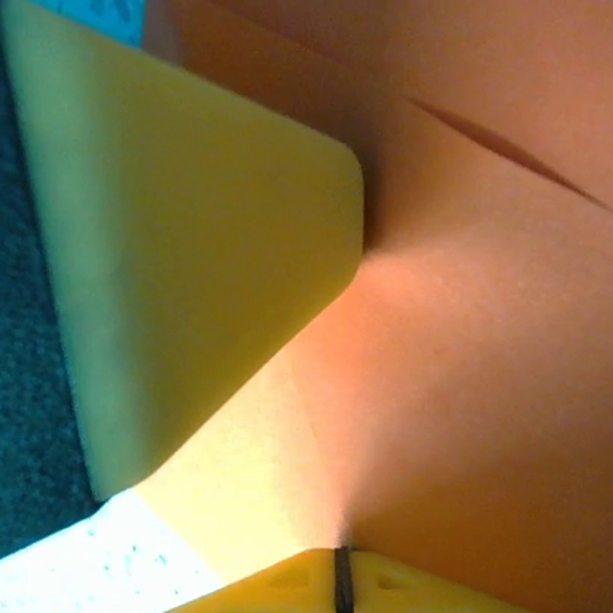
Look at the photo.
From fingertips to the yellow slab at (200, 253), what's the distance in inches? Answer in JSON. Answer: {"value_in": 2.6}
